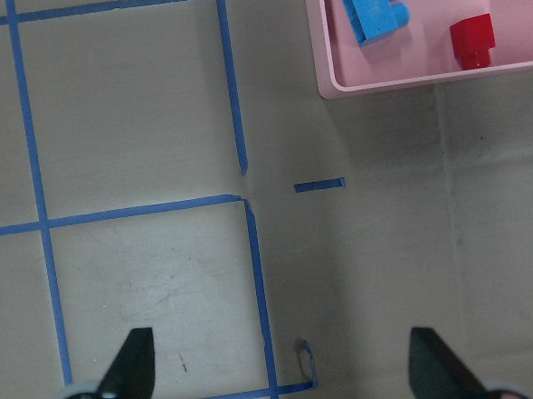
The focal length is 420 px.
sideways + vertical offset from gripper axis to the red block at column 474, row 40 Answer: 23.1cm to the right, 18.1cm up
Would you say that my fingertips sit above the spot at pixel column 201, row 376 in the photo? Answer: yes
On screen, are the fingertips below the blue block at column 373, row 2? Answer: yes
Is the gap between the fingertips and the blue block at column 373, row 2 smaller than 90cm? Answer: yes
